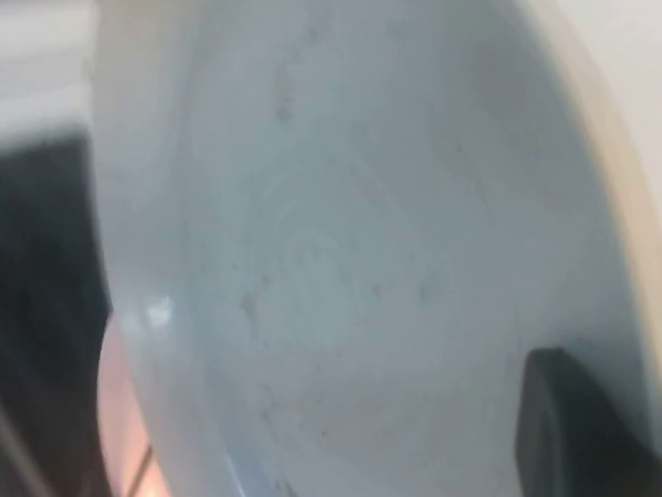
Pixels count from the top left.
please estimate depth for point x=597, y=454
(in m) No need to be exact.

0.08 meters

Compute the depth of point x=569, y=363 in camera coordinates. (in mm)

109 millimeters

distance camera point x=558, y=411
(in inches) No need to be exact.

4 inches

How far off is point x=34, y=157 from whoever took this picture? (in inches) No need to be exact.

20 inches

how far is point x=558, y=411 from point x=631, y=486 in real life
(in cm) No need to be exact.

2 centimeters

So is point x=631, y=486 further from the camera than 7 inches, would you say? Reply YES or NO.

NO

